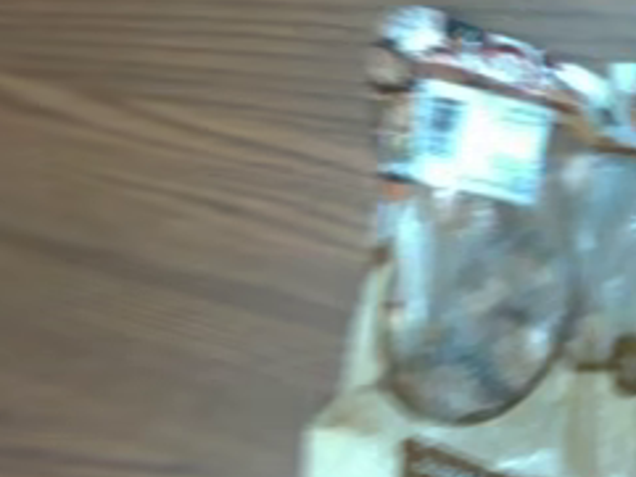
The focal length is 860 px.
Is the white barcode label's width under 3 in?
Yes.

